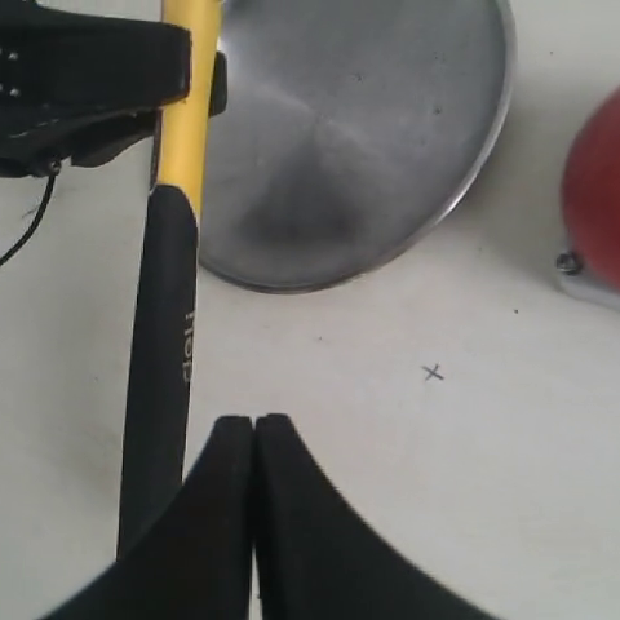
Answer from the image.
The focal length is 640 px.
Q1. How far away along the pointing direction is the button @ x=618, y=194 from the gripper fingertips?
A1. 9.3 centimetres

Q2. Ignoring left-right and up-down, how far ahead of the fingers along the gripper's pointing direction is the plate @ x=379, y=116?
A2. 22.4 centimetres

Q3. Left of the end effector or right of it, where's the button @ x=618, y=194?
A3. right

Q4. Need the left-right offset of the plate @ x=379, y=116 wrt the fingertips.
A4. right: 6.6 centimetres

